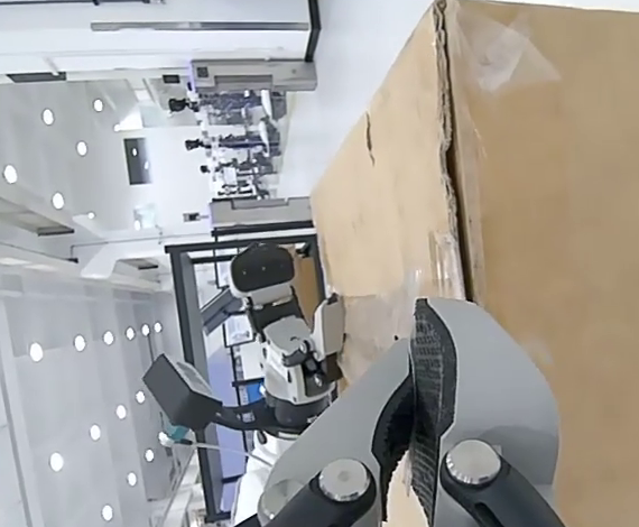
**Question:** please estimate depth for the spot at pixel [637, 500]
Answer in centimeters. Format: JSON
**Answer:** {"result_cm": 15.7}

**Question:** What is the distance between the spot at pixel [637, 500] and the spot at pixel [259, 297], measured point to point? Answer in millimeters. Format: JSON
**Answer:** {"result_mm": 388}

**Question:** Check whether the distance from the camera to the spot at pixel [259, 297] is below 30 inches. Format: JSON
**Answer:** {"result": true}

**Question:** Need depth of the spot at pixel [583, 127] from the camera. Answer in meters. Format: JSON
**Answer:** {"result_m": 0.159}

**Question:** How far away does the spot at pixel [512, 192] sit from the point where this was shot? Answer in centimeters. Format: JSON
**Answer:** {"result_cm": 15.7}

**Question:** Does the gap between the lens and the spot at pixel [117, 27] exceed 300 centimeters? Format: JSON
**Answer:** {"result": true}

